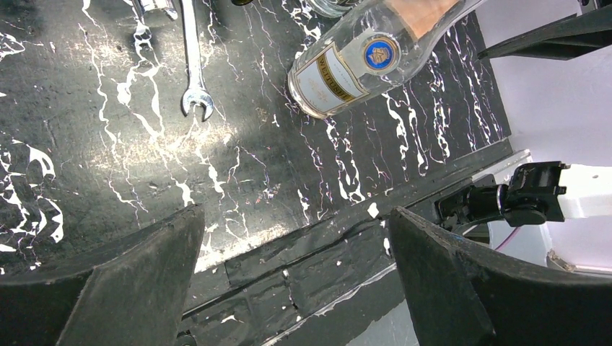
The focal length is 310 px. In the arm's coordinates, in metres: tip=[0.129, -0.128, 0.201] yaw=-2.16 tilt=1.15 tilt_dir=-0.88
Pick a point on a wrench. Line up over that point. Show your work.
Wrench: at (196, 95)
Where the gripper would land: (192, 223)
Error right in the picture ≈ -0.007 m
Error up in the picture ≈ 0.133 m
Picture right, in the arm's axes = (cos(yaw), sin(yaw)) = (cos(-2.16), sin(-2.16)) = (-0.556, -0.831)
Picture up, in the arm's axes = (-sin(yaw), cos(yaw)) = (0.831, -0.556)
Move = error right × picture right + error up × picture up = -0.007 × (-0.556, -0.831) + 0.133 × (0.831, -0.556) = (0.114, -0.068) m
Goal = tip + move = (0.129, -0.128) + (0.114, -0.068) = (0.243, -0.196) m
Length of the move = √(0.114² + (-0.068)²) = 0.133 m
Already lined up (within 0.02 m)? 0.133 ≥ 0.02, so no
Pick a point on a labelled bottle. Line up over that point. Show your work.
Labelled bottle: at (370, 53)
Where the gripper would land: (192, 223)
Error right in the picture ≈ 0.111 m
Error up in the picture ≈ 0.151 m
Picture right, in the arm's axes = (cos(yaw), sin(yaw)) = (cos(-2.16), sin(-2.16)) = (-0.556, -0.831)
Picture up, in the arm's axes = (-sin(yaw), cos(yaw)) = (0.831, -0.556)
Move = error right × picture right + error up × picture up = 0.111 × (-0.556, -0.831) + 0.151 × (0.831, -0.556) = (0.064, -0.176) m
Goal = tip + move = (0.129, -0.128) + (0.064, -0.176) = (0.193, -0.304) m
Length of the move = √(0.064² + (-0.176)²) = 0.187 m
Already lined up (within 0.02 m)? 0.187 ≥ 0.02, so no
